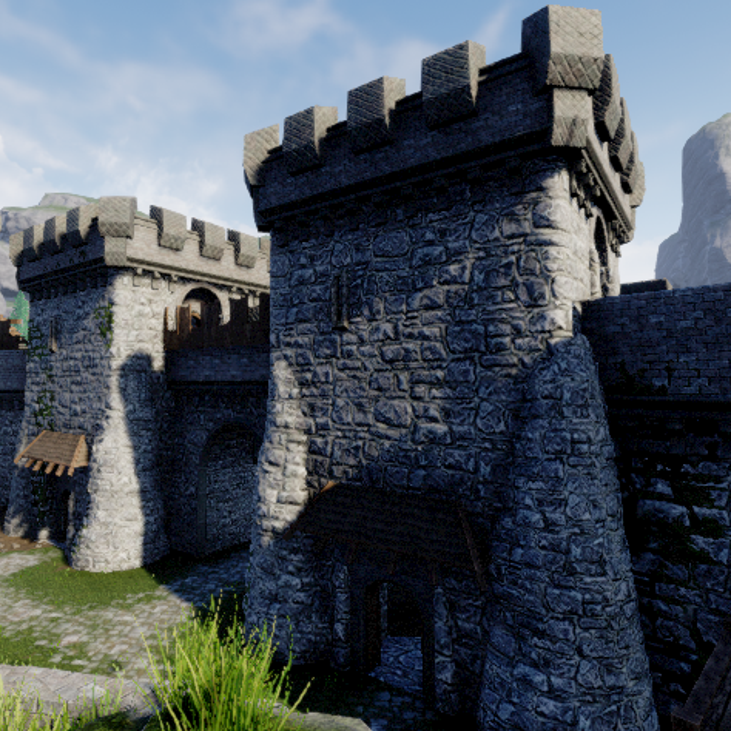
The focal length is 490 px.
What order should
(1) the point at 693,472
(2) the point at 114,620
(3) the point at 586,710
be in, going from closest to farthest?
(3) the point at 586,710
(1) the point at 693,472
(2) the point at 114,620

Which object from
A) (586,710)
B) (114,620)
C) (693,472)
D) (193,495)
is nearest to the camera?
(586,710)

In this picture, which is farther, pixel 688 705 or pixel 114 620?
pixel 114 620

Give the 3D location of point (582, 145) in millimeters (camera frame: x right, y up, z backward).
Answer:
(5126, 5237, -11658)

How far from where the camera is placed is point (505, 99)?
12.2 metres

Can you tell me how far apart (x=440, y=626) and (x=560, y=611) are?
348cm

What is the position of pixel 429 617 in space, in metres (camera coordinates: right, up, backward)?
(1.69, -6.70, -13.72)

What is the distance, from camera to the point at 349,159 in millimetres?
14818

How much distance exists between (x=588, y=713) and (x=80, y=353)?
24765mm

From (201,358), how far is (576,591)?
1839 centimetres

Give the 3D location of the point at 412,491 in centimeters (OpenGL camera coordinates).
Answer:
(129, -346, -1402)

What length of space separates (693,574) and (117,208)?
24788 mm

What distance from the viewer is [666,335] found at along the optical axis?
11.8 m

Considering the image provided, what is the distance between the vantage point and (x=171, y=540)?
25.2 m

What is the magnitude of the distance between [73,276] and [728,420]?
2749 centimetres

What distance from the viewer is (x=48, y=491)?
2621cm

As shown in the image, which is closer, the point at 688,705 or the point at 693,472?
the point at 688,705

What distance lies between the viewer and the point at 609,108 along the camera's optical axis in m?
13.0

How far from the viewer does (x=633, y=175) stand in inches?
685

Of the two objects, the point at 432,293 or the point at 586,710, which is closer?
the point at 586,710

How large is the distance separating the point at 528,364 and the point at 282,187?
9921mm

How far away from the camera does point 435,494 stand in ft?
44.7

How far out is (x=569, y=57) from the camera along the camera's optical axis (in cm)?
1116
